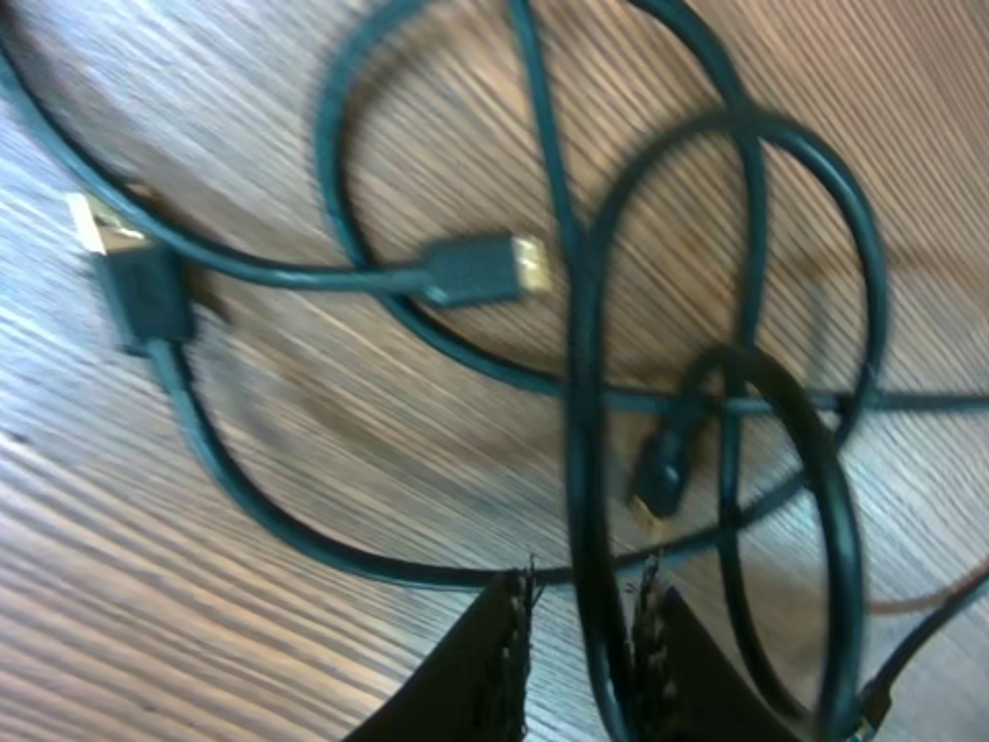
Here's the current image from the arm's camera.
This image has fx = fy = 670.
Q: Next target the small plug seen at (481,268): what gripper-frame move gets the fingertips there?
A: left: 23 mm; up: 28 mm; forward: 70 mm
